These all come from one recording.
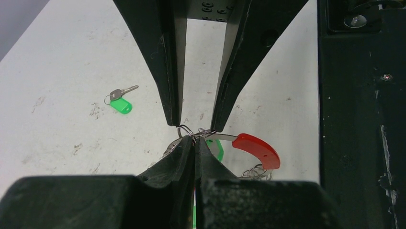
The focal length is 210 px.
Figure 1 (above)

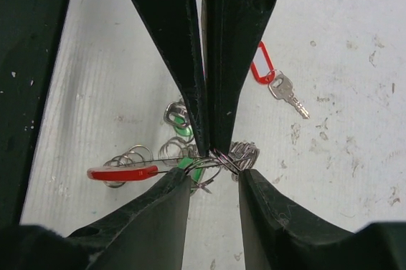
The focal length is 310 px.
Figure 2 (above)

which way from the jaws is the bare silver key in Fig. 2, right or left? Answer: right
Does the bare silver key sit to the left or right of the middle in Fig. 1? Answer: left
